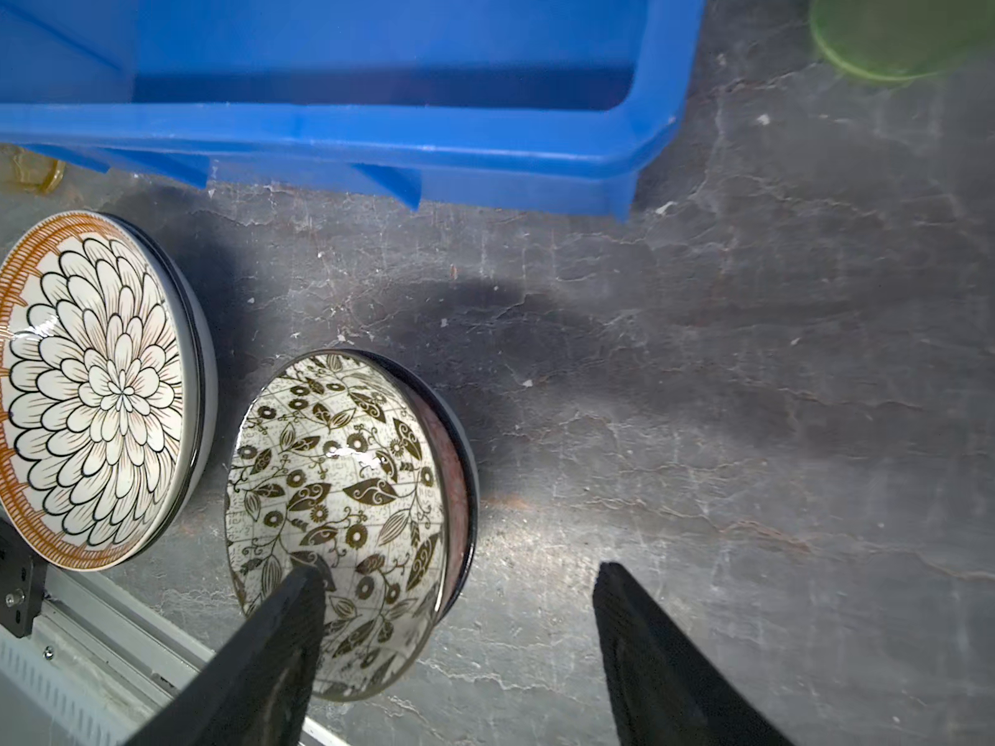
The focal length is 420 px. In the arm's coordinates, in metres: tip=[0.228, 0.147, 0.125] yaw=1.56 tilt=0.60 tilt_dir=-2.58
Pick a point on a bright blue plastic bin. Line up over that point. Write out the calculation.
Bright blue plastic bin: at (583, 73)
Spot straight below the gripper: (539, 474)
Offset right in the image ≈ 0.023 m
Offset up in the image ≈ 0.173 m
Image right, in the arm's axes = (cos(yaw), sin(yaw)) = (cos(1.56), sin(1.56)) = (0.011, 1.000)
Image up, in the arm's axes = (-sin(yaw), cos(yaw)) = (-1.000, 0.011)
Move = offset right * image right + offset up * image up = 0.023 * (0.011, 1.000) + 0.173 * (-1.000, 0.011) = (-0.173, 0.025) m
Goal = tip + move = (0.228, 0.147) + (-0.173, 0.025) = (0.055, 0.172) m
Distance to move = sqrt((-0.173)^2 + 0.025^2) = 0.175 m
Lined up before the move (within 0.02 m)? 0.175 >= 0.02, so no
